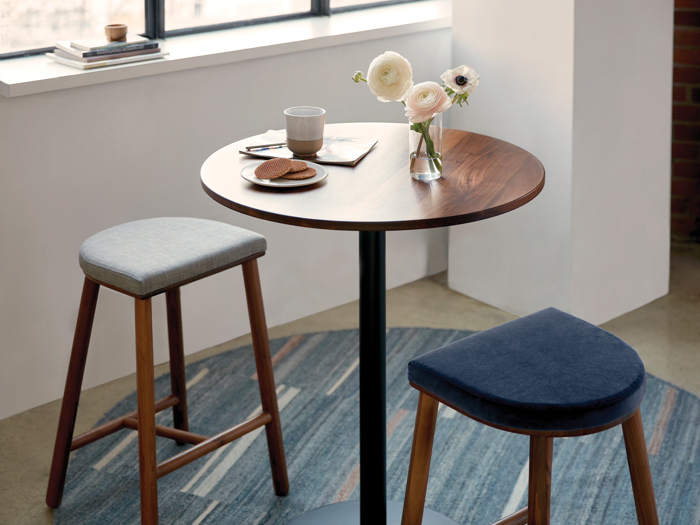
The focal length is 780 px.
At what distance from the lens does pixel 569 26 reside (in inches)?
105

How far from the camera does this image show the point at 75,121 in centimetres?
234

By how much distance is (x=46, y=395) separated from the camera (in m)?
2.50

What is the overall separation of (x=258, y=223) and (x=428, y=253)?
0.92 m

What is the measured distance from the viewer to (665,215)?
3.12 m

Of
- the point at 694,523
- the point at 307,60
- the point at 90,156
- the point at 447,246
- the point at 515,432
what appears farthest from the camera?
the point at 447,246

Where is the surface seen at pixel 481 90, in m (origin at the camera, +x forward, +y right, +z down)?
(3.07, 0.52, -0.68)

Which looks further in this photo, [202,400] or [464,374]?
[202,400]

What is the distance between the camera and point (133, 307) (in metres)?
2.62

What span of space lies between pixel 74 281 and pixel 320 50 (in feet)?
3.93

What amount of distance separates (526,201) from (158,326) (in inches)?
62.3

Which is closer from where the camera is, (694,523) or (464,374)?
(464,374)

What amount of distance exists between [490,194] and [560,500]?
96cm

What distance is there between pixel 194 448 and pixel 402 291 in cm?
157

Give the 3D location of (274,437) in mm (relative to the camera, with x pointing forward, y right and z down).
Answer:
(2059, -199, 462)

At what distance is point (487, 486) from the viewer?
2.12 metres

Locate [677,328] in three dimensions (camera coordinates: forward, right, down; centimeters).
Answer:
(297, 125, 25)

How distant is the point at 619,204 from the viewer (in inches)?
116

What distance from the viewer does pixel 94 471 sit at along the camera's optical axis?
7.16ft

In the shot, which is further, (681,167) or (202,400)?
(681,167)

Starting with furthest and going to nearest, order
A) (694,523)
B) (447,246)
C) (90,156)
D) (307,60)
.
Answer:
(447,246), (307,60), (90,156), (694,523)

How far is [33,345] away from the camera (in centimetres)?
243

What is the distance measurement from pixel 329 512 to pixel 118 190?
122 centimetres
